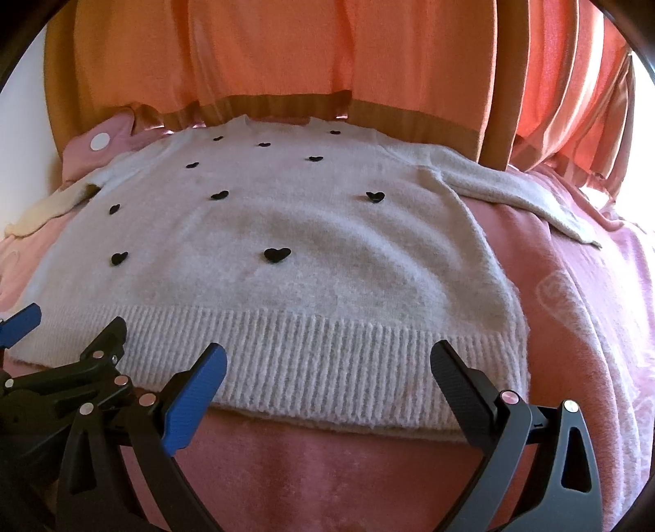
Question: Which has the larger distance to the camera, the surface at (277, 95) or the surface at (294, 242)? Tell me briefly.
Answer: The surface at (277, 95) is the farther one.

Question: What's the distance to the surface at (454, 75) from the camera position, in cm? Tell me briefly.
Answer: It's about 29.2 cm away.

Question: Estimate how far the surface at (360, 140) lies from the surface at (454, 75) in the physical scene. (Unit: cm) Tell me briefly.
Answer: About 21.9 cm, straight-line.

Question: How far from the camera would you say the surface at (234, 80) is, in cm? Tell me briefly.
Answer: It's roughly 37.8 cm from the lens.

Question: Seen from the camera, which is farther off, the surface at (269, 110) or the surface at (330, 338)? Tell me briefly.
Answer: I'd go with the surface at (269, 110).

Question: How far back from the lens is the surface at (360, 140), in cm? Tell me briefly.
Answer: I'd estimate 40.8 cm.

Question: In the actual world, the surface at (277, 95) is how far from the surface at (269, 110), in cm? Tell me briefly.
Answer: 4.3 cm or so.

